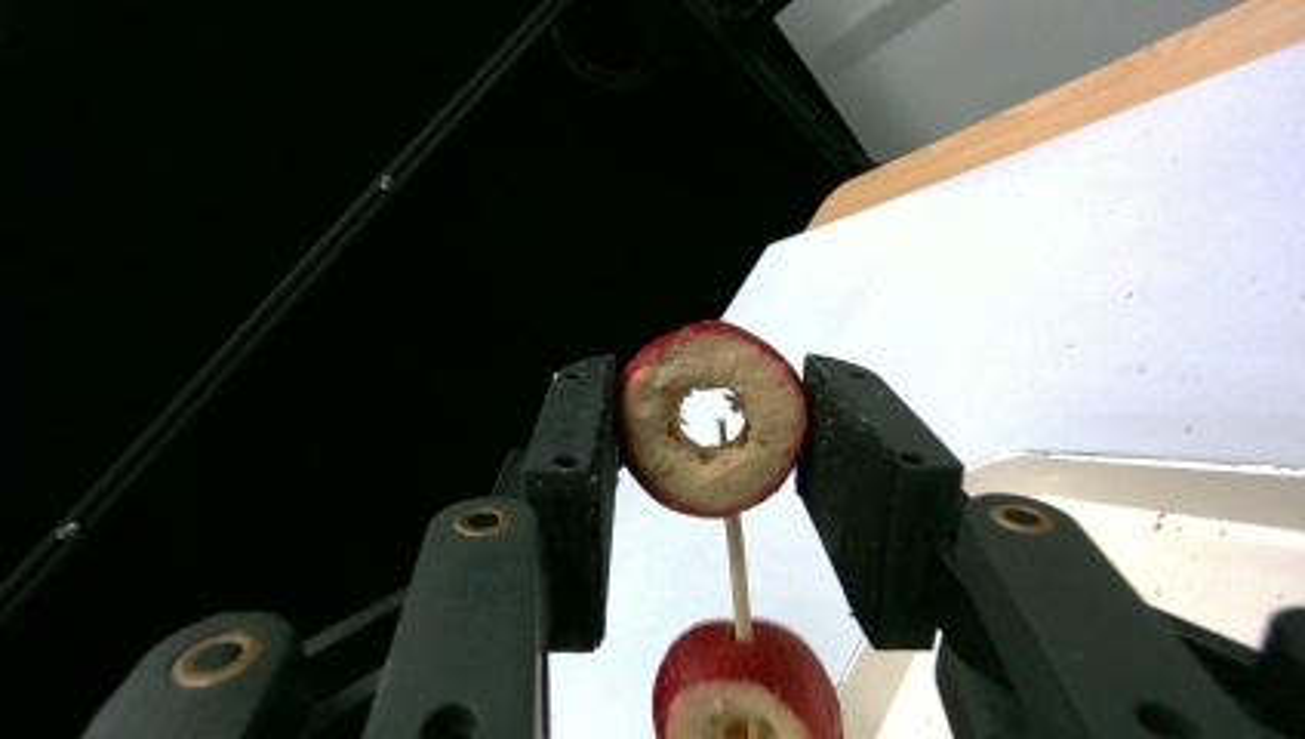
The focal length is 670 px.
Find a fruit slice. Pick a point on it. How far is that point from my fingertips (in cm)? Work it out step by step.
Where the fingertips would meet: pixel (704, 408), depth ≈ 11.2 cm
Fruit slice: pixel (709, 481), depth ≈ 8.4 cm
Ahead = object depth − fingertip depth = 8.4 − 11.2 = -2.8 cm
Right of the fingertips ≈ -0.2 cm
Down from the fingertips ≈ 0.8 cm
Distance = √(ahead² + right² + down²) = √((-2.8)² + (-0.2)² + 0.8²) = 2.9 cm
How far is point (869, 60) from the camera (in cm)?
156.1
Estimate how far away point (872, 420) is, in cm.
7.8
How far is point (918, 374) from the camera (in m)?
0.34
